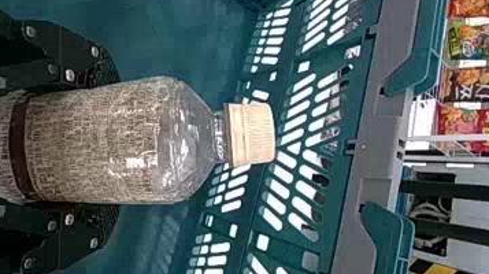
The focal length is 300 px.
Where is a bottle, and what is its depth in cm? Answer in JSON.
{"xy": [128, 141], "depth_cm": 13.1}
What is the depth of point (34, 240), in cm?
13.1
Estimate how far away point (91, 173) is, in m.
0.137
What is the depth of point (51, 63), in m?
0.135
